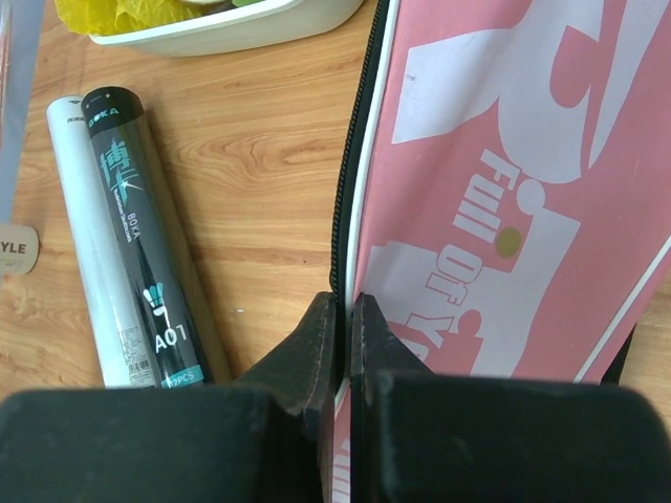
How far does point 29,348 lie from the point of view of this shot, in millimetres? Somewhere near 637 millimetres.
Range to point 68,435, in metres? It's 0.032 metres away.
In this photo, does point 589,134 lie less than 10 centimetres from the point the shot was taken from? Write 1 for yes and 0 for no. 0
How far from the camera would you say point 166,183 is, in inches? Around 19.0 inches.
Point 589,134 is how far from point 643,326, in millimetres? About 156 millimetres.
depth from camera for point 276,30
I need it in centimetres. Roughly 39.9 centimetres from the viewpoint.
